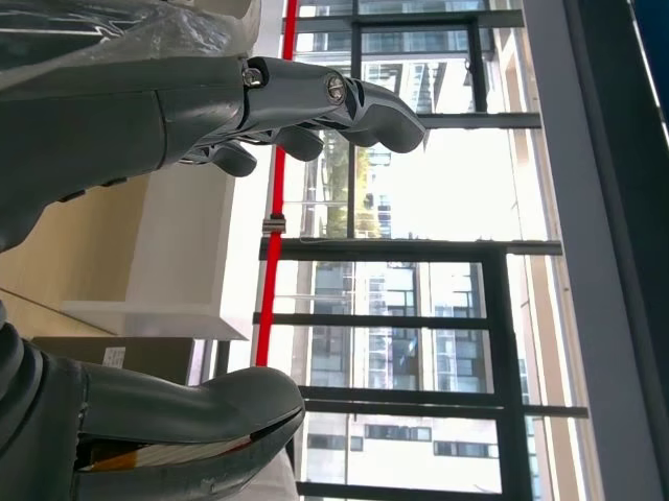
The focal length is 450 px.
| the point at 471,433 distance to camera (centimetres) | 253.7 |
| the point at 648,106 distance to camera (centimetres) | 265.1 |
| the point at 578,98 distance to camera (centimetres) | 292.4 |
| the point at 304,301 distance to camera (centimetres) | 287.9 |
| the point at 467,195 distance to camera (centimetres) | 307.5 |
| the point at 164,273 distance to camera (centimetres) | 65.1 |
